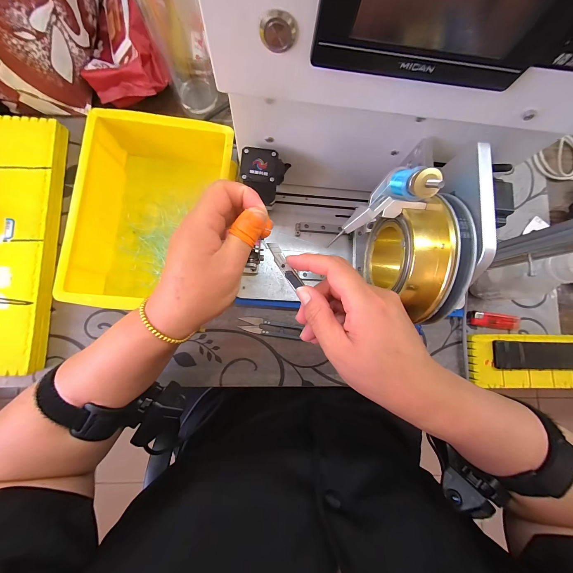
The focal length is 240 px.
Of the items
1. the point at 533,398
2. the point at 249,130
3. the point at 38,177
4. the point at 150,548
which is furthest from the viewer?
the point at 533,398

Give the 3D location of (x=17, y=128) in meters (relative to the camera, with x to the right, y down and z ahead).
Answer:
(-0.378, -0.223, 0.344)

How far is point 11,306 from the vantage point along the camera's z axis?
1.044ft

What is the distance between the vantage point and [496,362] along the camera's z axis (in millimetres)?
369

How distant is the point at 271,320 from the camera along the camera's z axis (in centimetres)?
36.6

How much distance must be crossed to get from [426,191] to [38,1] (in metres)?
0.47

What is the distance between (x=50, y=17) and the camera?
0.961ft

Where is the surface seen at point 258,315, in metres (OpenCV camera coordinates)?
(-0.042, 0.043, 0.365)

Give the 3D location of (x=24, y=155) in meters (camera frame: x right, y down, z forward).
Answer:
(-0.369, -0.184, 0.345)

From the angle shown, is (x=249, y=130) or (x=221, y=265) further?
(x=249, y=130)

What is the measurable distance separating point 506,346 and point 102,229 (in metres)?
0.60

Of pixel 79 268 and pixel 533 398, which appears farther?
pixel 533 398

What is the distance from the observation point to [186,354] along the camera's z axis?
34.9cm

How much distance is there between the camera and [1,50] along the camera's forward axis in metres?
0.28

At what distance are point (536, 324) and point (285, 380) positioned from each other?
0.41 meters

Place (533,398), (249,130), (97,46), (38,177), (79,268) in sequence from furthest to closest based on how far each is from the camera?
1. (533,398)
2. (97,46)
3. (38,177)
4. (79,268)
5. (249,130)

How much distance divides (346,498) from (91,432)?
220 mm

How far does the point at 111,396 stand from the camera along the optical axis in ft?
0.68

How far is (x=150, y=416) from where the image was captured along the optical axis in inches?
9.51

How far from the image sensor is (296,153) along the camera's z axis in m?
0.31

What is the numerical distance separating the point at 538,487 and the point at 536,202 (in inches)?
17.39

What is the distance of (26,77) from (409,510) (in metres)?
0.62

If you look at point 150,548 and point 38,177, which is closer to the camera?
point 150,548
